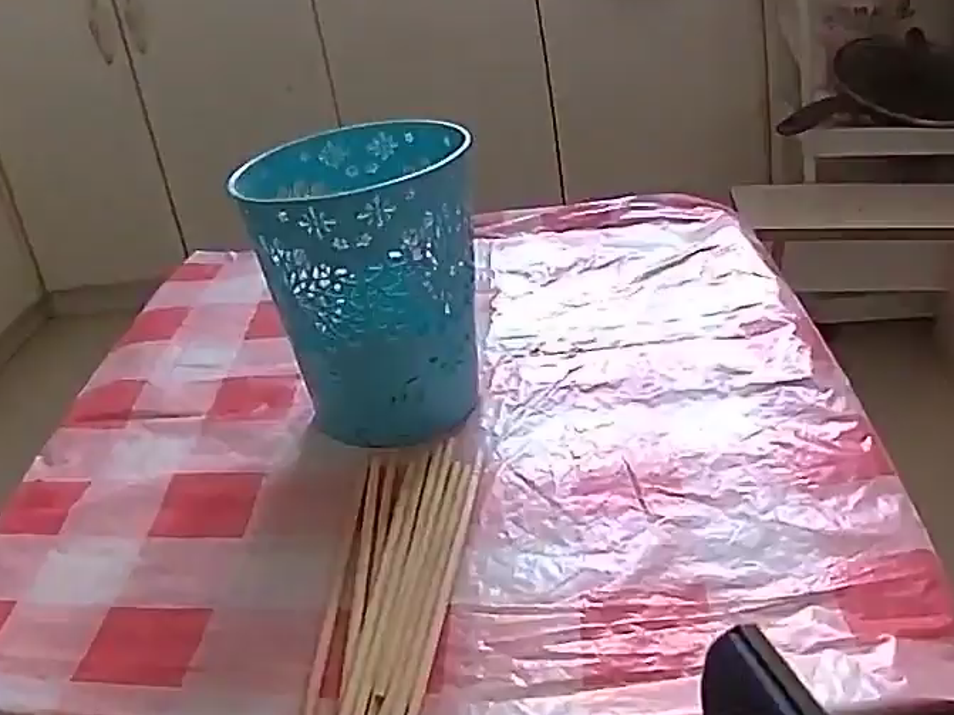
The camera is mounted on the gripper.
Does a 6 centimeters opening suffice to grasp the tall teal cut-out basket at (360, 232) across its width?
No.
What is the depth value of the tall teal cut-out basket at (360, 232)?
0.430 meters.
